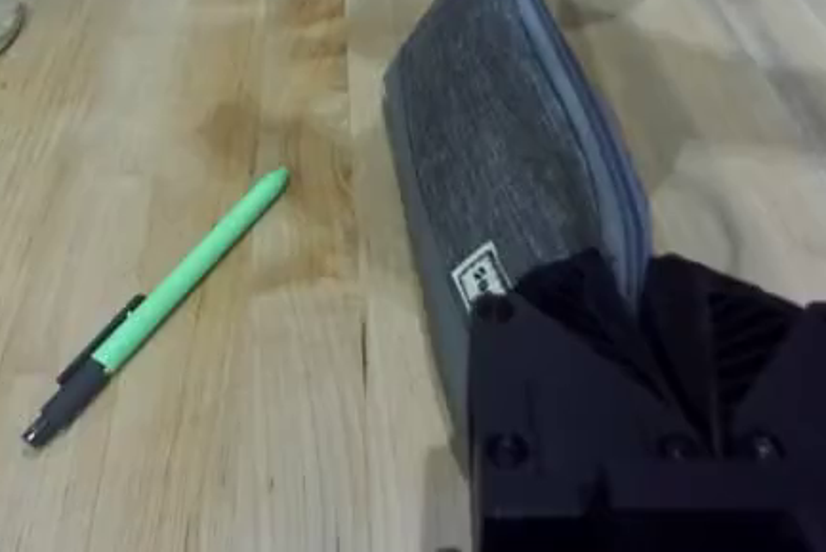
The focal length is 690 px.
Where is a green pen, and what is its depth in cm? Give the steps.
Position in the image: (86, 377)
Edge pixels: (25, 442), (275, 171)
Apparent size = sqrt((275 - 25)^2 + (442 - 171)^2) = 369 px
Real size ≈ 14.1 cm
Depth = focal length * real size / apparent size = 690 * 14.1 / 369 = 26.4 cm
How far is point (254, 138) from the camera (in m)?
0.34
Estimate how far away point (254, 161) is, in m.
0.33
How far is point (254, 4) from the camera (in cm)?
41.0
